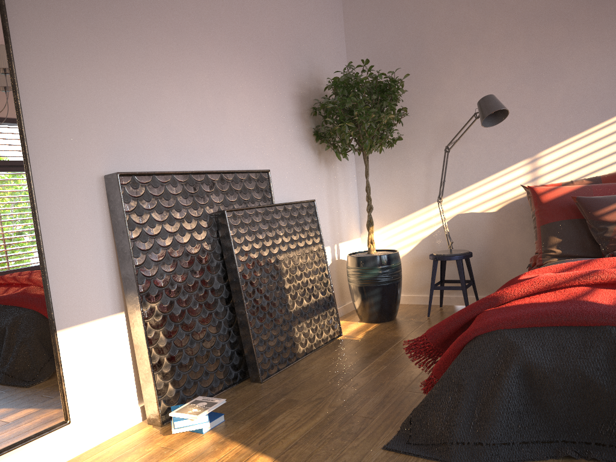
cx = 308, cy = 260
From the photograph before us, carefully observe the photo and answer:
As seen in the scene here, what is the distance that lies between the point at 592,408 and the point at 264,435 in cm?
134

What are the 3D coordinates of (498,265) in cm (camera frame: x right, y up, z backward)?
(155, -4, -433)

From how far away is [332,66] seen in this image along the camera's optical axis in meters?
4.50

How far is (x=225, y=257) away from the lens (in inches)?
121

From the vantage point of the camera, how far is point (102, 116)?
253 cm

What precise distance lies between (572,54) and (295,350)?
2895mm

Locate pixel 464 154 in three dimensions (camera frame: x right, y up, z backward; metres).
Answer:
(1.27, 0.86, -4.33)

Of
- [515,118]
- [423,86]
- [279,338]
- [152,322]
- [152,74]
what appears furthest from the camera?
[423,86]

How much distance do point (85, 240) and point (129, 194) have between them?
301 mm

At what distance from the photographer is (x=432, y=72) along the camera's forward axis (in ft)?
14.3

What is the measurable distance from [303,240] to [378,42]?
204cm

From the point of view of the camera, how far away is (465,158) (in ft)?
14.2

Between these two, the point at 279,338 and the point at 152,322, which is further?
the point at 279,338

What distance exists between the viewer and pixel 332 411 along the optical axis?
102 inches

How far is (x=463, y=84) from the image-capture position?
4253 mm

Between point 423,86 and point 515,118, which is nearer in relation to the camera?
point 515,118

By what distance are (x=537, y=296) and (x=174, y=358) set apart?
176 centimetres

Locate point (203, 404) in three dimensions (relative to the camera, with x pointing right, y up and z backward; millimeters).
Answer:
(-506, -699, -2581)

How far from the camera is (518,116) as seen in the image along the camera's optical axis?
13.4ft

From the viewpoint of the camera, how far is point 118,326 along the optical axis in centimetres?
259

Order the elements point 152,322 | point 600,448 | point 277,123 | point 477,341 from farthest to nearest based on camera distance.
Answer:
point 277,123 > point 152,322 > point 477,341 > point 600,448

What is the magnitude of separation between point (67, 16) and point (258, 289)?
169 cm

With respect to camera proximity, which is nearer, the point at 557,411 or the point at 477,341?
the point at 557,411
